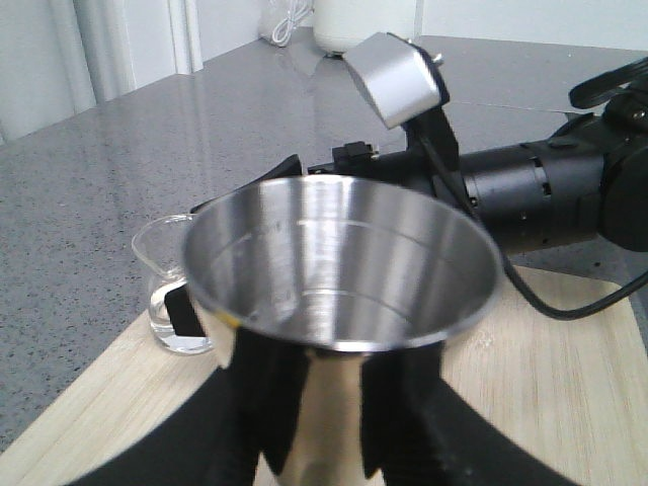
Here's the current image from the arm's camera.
Question: Looking at this photo, what's the depth of point (77,401)? Answer in cm. Digits only.
Answer: 23.9

Question: Determine whether point (608,377) is positioned farther from the camera than point (21,237).
Answer: No

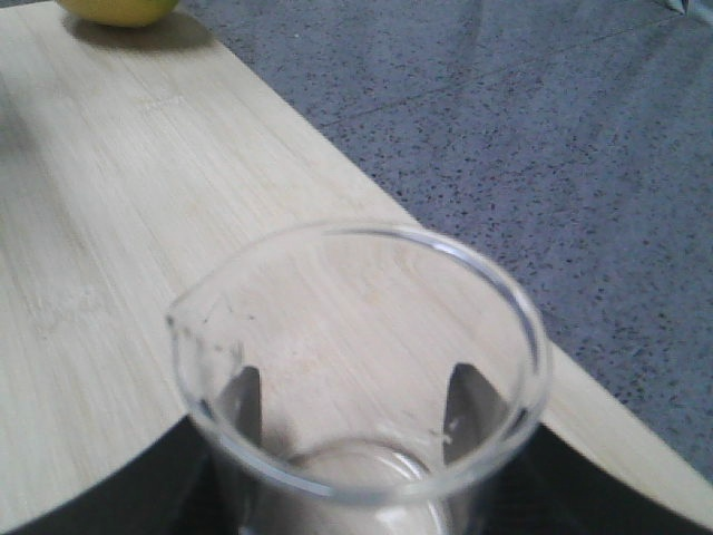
Question: Looking at this photo, what's the depth of point (667,280)? Answer in cm. Digits only.
Answer: 19.9

Question: Determine whether point (392,304) is positioned farther from the camera than point (326,115).
Answer: No

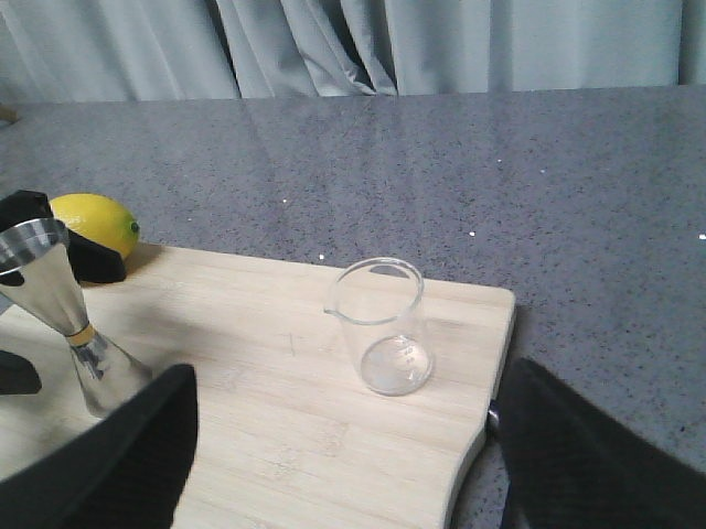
Question: Looking at this photo, what's the depth of point (245,126)? Answer in cm. Digits only.
Answer: 67.3

Question: Determine whether point (605,211) is positioned farther from the camera than point (555,312).
Answer: Yes

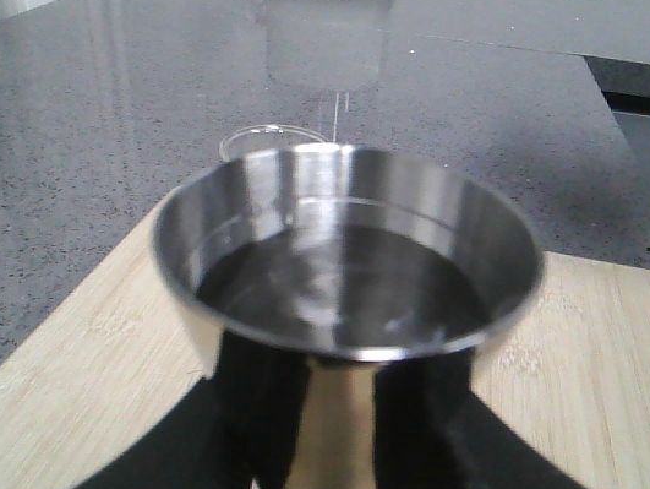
Question: Looking at this photo, what's the depth of point (493,77)? Answer in cm. Digits only.
Answer: 60.7

Question: Determine whether point (342,457) is positioned farther from the camera than point (607,124).
Answer: No

